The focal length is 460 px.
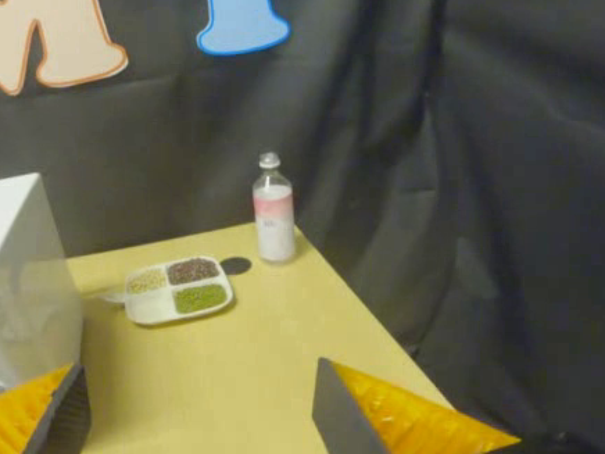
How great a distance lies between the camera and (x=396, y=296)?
3.330 ft

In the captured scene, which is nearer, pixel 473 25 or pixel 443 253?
pixel 473 25

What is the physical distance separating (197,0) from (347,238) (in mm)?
604

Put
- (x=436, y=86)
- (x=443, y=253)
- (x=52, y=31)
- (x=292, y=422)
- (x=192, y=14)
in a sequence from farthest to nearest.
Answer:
1. (x=443, y=253)
2. (x=436, y=86)
3. (x=192, y=14)
4. (x=52, y=31)
5. (x=292, y=422)

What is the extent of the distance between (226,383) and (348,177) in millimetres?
526

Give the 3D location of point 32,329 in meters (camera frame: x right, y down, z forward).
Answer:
(-0.244, 0.117, 0.350)

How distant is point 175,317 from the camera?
1.885ft

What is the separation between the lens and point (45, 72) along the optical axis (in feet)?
1.865

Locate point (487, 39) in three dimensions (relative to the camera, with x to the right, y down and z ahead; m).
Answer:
(0.352, -0.354, 0.676)

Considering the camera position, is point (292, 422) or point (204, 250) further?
point (204, 250)

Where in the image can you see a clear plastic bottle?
(274,206)

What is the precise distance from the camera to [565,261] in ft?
2.193

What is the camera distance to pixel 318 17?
0.687 meters

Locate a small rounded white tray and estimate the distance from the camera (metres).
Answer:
(178, 290), 0.633 metres

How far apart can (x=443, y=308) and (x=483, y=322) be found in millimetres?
123

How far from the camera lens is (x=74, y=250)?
736 millimetres

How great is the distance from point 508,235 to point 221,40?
64.6cm

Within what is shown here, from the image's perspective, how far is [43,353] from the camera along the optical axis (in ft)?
1.202

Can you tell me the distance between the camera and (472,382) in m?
0.945
